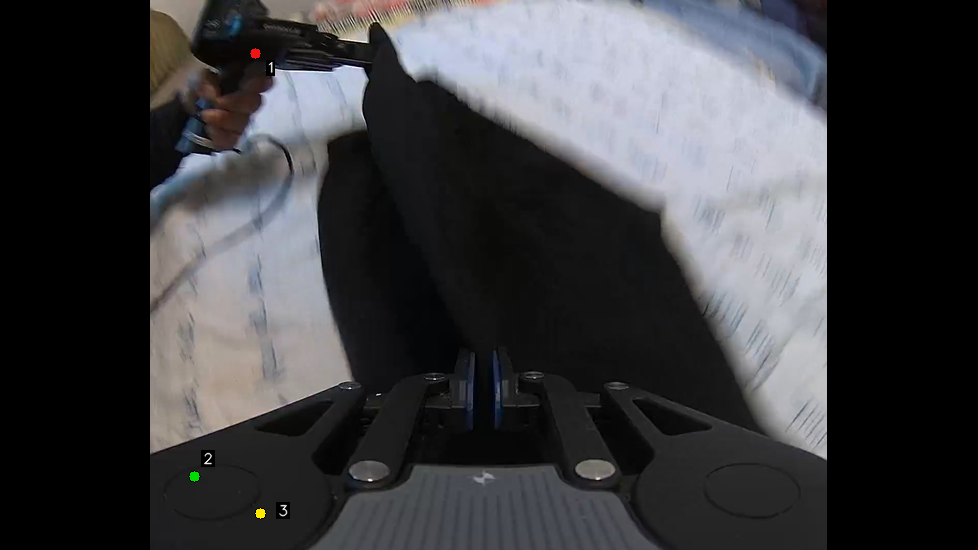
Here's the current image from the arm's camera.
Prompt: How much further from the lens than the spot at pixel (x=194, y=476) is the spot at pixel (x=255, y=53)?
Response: 208mm.

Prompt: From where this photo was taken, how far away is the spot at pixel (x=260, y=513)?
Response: 41mm.

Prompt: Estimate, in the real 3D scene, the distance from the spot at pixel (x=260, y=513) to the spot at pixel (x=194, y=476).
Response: 16mm.

